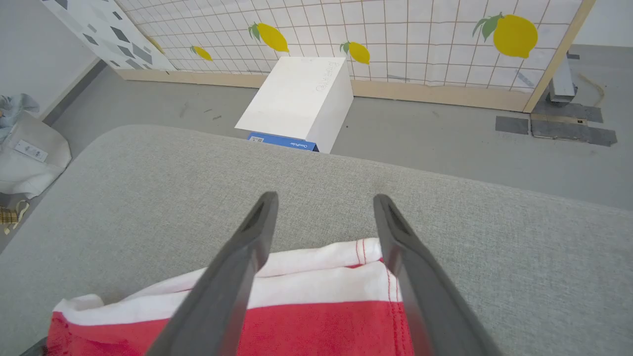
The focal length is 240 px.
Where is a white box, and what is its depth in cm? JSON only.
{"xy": [296, 99], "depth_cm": 63.7}
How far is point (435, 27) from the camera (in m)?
0.514
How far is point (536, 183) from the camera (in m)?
0.515
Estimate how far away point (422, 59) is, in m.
0.587
